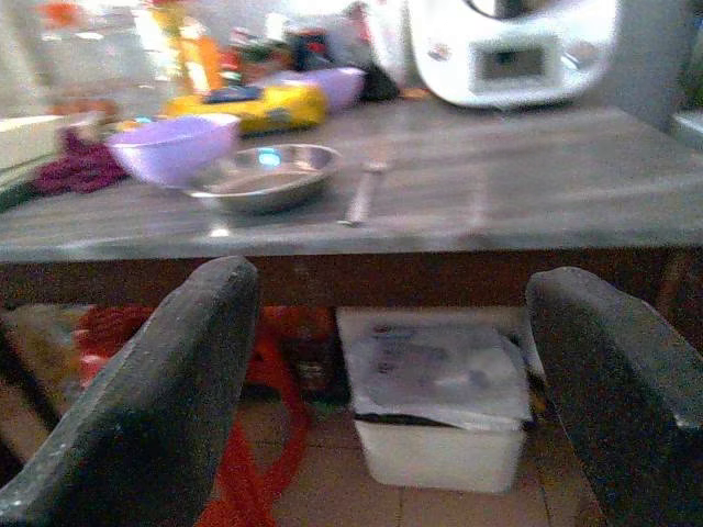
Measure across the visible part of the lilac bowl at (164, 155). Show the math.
Real size ≈ 13.2 cm
Edges: (119, 164), (236, 142)
Apparent size = √((236 − 119)² + (164 − 142)²) = 119 px
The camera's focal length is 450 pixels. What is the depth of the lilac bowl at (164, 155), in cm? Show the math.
Depth = focal length × real size / apparent size = 450 × 13.2 / 119 = 49.9 cm
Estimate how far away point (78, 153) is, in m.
0.592
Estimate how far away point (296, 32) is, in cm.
88.0
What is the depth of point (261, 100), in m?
0.687
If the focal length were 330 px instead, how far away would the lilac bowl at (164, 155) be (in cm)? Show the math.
Depth = focal length × real size / apparent size = 330 × 13.2 / 119 = 36.6 cm
